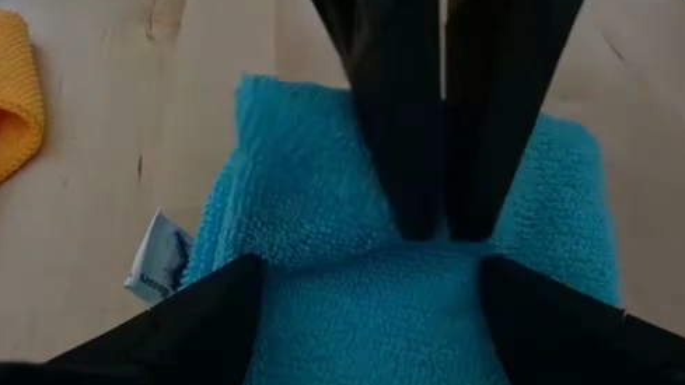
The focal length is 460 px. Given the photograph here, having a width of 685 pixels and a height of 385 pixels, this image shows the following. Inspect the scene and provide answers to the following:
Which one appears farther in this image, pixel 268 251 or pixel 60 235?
pixel 60 235

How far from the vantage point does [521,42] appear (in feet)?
0.238

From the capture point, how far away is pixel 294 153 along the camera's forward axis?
0.331ft

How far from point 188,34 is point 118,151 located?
63 mm

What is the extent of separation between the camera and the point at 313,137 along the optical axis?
101mm

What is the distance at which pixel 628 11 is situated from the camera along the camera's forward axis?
0.628 feet

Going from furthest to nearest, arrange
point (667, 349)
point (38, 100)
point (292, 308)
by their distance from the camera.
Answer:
1. point (38, 100)
2. point (292, 308)
3. point (667, 349)

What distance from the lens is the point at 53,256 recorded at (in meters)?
0.119

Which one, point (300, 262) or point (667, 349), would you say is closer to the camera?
point (667, 349)

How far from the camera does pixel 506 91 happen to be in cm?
7.4

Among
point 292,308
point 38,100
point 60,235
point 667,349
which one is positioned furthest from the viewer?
point 38,100

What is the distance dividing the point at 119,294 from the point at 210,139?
2.23 inches

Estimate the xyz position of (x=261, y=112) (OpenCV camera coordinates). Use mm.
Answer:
(-18, -18, 101)

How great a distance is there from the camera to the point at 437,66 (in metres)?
0.072

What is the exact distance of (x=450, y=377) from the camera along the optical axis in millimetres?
91

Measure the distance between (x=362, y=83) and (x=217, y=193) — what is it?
1.83 inches

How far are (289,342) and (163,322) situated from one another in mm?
33

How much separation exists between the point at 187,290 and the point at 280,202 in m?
0.028

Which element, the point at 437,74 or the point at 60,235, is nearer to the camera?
the point at 437,74

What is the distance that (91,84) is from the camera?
16.3cm

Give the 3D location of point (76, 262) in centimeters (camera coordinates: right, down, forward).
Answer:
(-7.1, 1.9, 11.9)

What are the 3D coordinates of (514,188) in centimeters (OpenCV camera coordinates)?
(4.3, -0.1, 11.2)

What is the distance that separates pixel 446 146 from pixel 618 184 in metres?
0.082
